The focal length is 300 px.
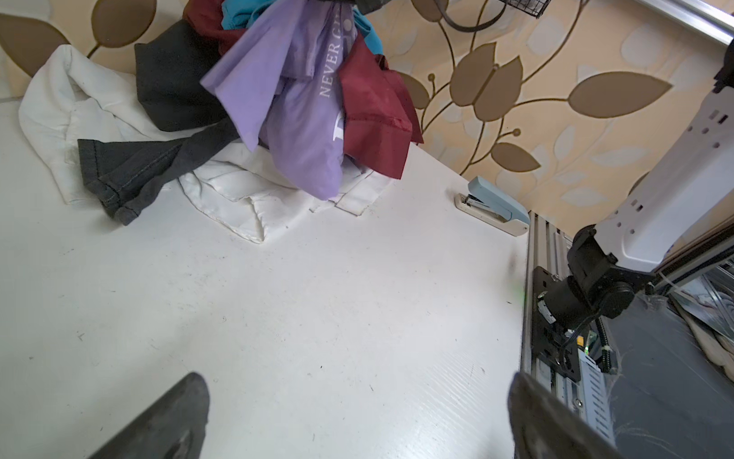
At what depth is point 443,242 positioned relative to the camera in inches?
20.58

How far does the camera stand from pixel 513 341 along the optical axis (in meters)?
0.441

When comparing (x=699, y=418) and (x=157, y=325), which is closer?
(x=157, y=325)

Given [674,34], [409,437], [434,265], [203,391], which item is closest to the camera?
[203,391]

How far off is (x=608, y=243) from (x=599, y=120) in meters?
0.362

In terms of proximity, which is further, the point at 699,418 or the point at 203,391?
the point at 699,418

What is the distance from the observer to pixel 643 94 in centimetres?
57.8

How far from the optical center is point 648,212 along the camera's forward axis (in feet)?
1.157

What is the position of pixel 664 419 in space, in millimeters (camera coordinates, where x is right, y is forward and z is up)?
(428, 457, -254)

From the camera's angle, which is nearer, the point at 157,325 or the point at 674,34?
the point at 157,325

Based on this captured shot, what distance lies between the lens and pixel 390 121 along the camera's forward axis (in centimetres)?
34.9

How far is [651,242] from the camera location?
0.361m

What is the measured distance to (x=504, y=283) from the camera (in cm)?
51.7

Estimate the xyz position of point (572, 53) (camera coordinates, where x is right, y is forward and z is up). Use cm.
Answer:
(40.3, 59.1, 32.3)

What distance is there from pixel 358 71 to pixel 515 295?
410mm

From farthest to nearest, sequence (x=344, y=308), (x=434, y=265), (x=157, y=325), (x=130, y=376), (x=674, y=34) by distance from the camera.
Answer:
1. (x=674, y=34)
2. (x=434, y=265)
3. (x=344, y=308)
4. (x=157, y=325)
5. (x=130, y=376)

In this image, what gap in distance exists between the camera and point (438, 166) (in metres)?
0.705

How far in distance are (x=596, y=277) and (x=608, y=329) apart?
201 mm

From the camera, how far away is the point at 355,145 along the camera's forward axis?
0.369 m

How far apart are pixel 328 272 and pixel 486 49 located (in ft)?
1.888

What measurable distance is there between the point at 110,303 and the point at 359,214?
314 millimetres

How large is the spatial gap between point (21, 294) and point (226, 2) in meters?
0.358

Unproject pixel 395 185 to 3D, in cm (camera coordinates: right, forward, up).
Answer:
(5.3, 57.9, 8.0)
